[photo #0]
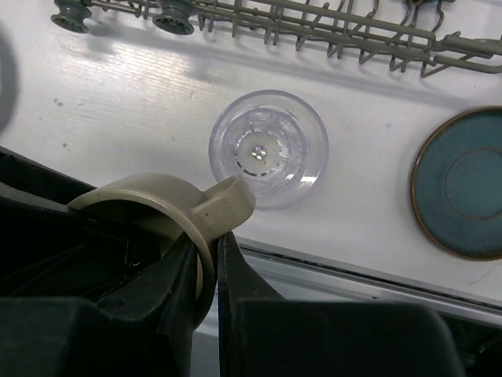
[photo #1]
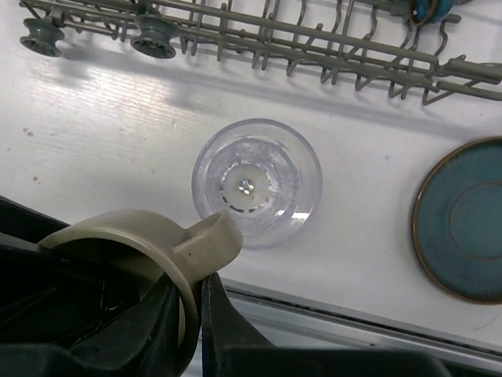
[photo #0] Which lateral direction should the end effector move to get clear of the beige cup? Right
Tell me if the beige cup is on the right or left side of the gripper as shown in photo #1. Left
